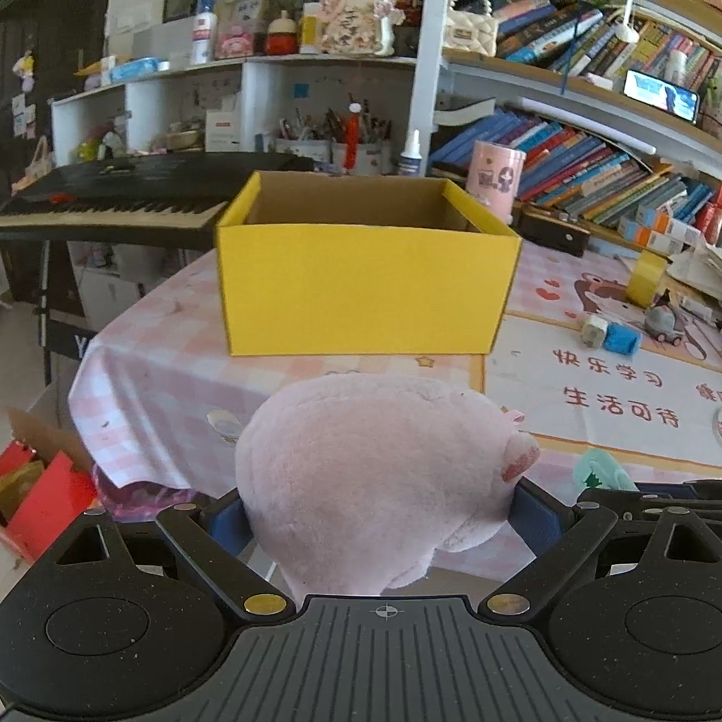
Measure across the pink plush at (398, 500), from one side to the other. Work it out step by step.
Actual size ~ 6.6 cm
Edges: (356, 373), (424, 575)
Apparent size = sqrt((424 - 356)**2 + (575 - 373)**2) = 213 px
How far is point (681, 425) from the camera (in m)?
0.339
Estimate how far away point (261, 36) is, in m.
0.648
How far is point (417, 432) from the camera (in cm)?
11.6
